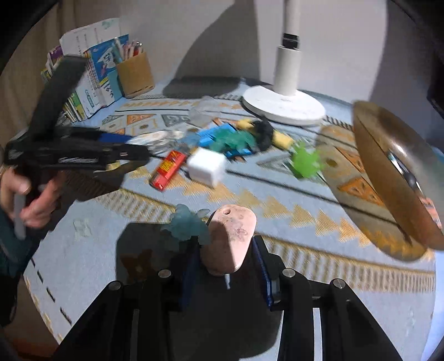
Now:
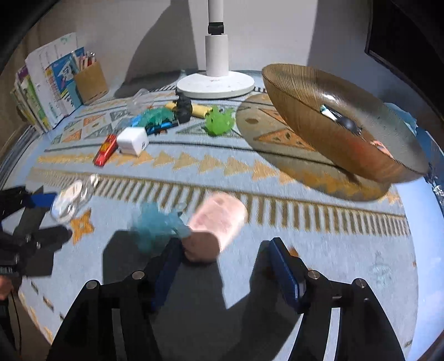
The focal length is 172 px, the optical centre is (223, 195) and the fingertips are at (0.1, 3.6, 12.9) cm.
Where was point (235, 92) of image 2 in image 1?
[310, 120]
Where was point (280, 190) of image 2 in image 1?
[359, 252]
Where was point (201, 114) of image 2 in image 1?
[281, 144]
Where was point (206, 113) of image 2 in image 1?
[290, 146]
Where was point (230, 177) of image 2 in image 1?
[322, 236]
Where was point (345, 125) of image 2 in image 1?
[408, 180]
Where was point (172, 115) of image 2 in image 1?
[252, 141]
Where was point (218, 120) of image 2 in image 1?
[306, 161]
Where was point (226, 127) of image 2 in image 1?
[313, 170]
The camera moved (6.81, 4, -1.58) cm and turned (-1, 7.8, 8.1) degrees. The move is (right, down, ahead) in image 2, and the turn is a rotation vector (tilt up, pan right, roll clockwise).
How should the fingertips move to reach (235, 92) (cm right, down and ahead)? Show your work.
Same point in image 1: (310, 120)
Lens distortion: too large to triangulate
Estimated depth ~ 25.6 cm
Right of the camera ~ 2.0 cm
Down from the camera ~ -17.8 cm
Offset = (right, down, depth) - fingertips = (2.0, -17.8, 25.6) - (0.1, 3.6, 12.9) = (1.9, -21.4, 12.7) cm
If I closed now, would that point be between the fingertips? no
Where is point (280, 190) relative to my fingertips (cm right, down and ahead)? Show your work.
Same point in image 1: (359, 252)
Lens distortion: too large to triangulate
Estimated depth ~ 15.5 cm
Right of the camera ~ 5.3 cm
Down from the camera ~ -0.5 cm
Offset = (right, down, depth) - fingertips = (5.3, -0.5, 15.5) - (0.1, 3.6, 12.9) = (5.2, -4.1, 2.6) cm
If I closed now, would that point be between the fingertips? no
